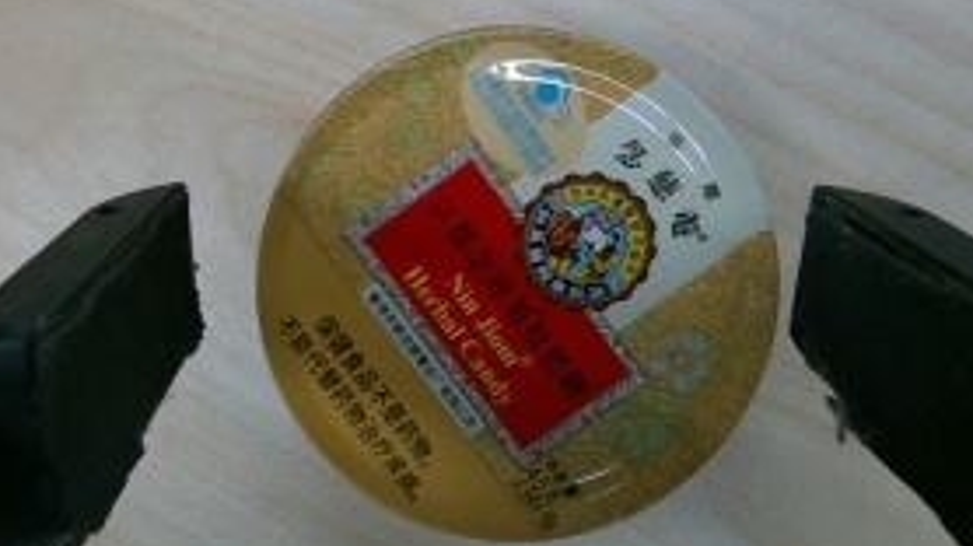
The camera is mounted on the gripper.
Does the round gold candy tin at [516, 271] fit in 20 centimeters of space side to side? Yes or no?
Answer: yes
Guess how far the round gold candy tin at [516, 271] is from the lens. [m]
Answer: 0.101 meters
